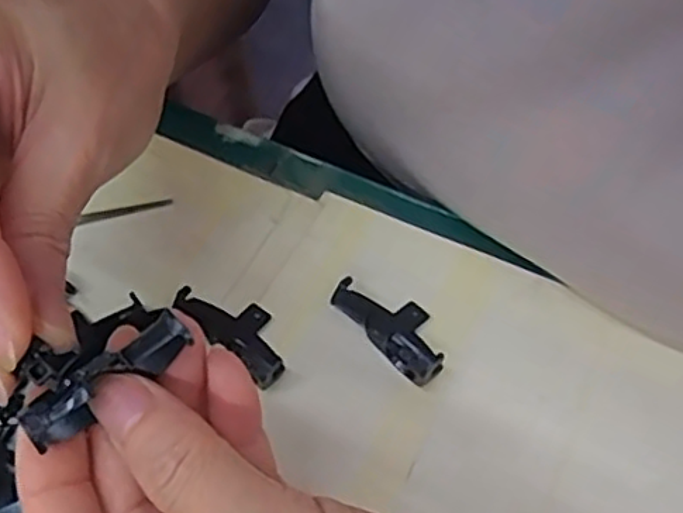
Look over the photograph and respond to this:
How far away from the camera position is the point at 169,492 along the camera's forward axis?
0.16 m

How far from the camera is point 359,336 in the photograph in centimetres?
26.1

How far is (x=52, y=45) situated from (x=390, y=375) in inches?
5.47

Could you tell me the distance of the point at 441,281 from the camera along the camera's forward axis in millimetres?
278

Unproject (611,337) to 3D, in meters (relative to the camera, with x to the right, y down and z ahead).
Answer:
(0.086, 0.026, 0.267)

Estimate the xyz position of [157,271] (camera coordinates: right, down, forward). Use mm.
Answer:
(-65, 5, 275)

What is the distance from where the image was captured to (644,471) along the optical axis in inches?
9.57

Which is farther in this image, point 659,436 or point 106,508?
point 659,436

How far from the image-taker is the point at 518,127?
23.9 cm

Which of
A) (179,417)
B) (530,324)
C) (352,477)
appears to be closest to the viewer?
(179,417)

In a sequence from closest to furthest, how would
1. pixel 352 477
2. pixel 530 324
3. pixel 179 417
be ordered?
pixel 179 417
pixel 352 477
pixel 530 324

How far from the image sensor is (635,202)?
226 millimetres

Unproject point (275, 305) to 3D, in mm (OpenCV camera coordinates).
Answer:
(-23, 16, 269)

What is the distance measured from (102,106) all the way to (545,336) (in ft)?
0.52

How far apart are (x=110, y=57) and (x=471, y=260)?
0.14 meters

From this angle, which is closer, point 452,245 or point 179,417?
point 179,417

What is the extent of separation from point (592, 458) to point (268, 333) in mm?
105

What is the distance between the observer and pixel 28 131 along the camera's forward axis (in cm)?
18.6

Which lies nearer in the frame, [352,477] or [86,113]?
[86,113]

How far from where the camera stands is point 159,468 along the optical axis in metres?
0.16

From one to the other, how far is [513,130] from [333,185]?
0.08 meters

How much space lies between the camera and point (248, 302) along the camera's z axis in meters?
0.27

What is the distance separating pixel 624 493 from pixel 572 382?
36 mm
